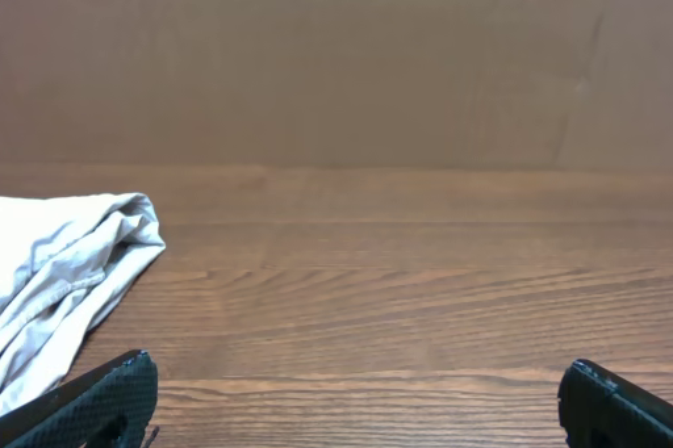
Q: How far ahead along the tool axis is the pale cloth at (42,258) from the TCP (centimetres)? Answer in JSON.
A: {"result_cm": 19.4}
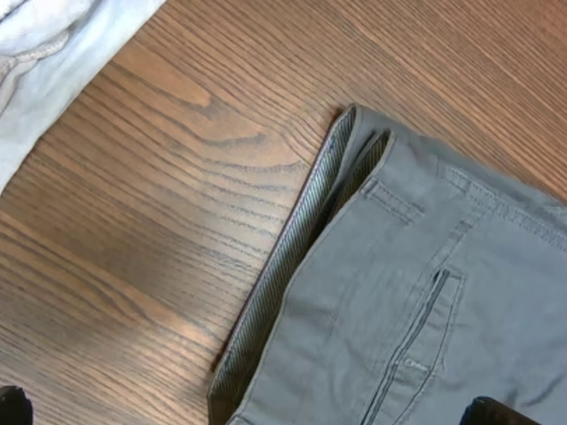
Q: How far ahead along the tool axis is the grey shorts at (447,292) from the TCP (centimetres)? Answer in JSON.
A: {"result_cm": 20.6}
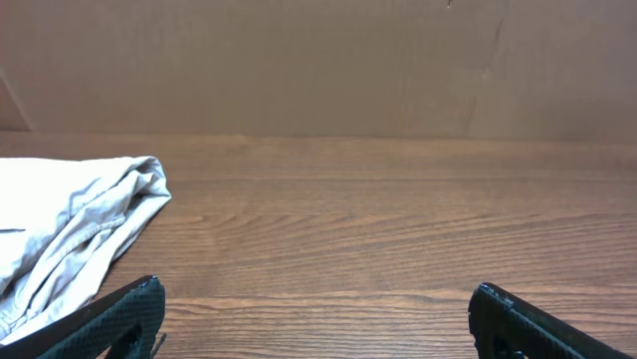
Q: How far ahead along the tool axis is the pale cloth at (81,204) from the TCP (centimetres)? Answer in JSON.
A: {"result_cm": 19.6}
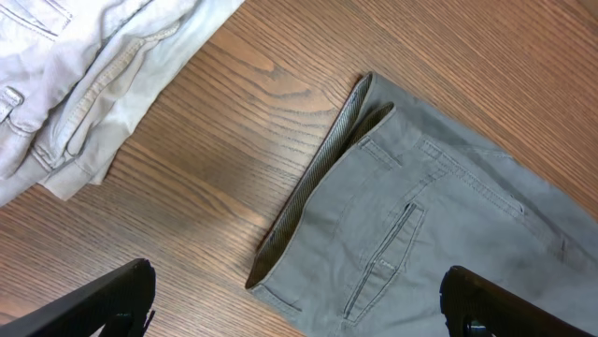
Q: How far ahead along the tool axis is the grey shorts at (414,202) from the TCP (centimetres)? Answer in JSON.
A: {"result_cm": 19.6}
